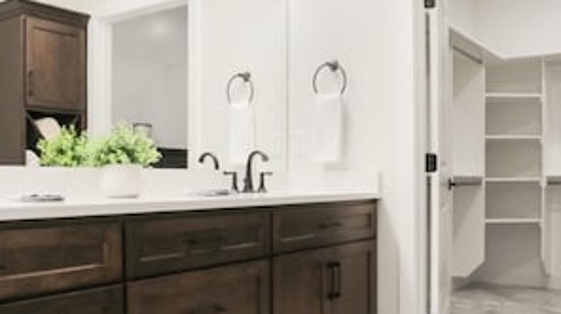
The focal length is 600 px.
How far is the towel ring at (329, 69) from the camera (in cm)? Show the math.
Opposite edges: (311, 78), (348, 78)
Actual size ≈ 18.8 cm
Size in the image = 348 − 311 = 37 px
Depth = focal length × actual size / size in the image = 600 × 18.8 / 37 = 304.9 cm
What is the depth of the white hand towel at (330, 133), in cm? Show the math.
Opposite edges: (328, 93), (328, 165)
Actual size ≈ 36.3 cm
Size in the image = 165 − 93 = 72 px
Depth = focal length × actual size / size in the image = 600 × 36.3 / 72 = 302.5 cm
